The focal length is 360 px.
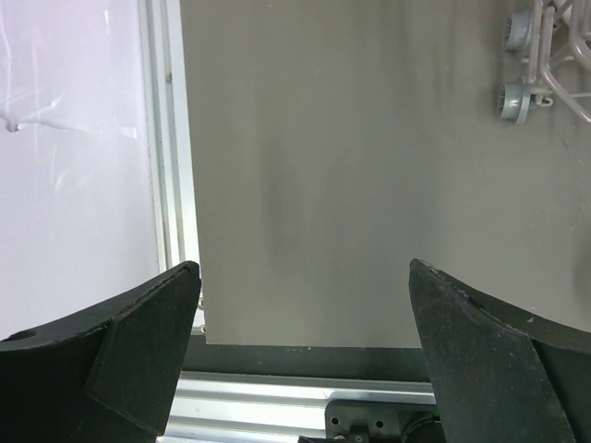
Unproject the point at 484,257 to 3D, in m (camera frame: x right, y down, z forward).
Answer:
(0.153, 0.029, 0.299)

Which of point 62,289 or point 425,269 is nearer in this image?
point 425,269

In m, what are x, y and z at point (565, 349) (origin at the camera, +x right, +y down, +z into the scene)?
(0.045, 0.022, 0.060)

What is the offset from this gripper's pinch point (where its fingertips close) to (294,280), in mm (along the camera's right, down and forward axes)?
(-7, 36, 195)

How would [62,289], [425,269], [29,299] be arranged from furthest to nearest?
[62,289] > [29,299] > [425,269]

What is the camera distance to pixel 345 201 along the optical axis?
328mm

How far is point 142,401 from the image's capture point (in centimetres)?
9.8

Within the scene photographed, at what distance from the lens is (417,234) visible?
31.2 centimetres

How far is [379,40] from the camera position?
1.030 ft

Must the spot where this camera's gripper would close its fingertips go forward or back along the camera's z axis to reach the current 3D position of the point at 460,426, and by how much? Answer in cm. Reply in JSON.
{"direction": "back", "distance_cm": 5.0}

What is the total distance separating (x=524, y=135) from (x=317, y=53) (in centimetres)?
19.1

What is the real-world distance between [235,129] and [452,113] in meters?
0.199

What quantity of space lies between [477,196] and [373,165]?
0.090 m

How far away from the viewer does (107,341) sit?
81 mm

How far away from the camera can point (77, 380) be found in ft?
0.231

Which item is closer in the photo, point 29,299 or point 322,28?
point 29,299

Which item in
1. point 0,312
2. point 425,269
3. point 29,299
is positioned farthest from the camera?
point 29,299

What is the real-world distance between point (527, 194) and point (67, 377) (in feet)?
1.053

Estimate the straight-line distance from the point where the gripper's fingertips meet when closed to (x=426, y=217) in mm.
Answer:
195

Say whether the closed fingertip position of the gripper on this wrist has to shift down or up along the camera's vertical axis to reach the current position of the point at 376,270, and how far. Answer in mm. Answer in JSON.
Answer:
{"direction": "down", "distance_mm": 24}

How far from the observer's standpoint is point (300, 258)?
0.342m

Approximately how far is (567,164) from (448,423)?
10.29 inches

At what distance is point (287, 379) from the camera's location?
14.03 inches

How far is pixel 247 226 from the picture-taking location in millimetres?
355

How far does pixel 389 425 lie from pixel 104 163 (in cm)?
37.9

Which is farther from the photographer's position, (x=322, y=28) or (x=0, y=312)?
(x=322, y=28)

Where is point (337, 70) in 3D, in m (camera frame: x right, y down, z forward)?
(0.034, -0.137, 0.325)
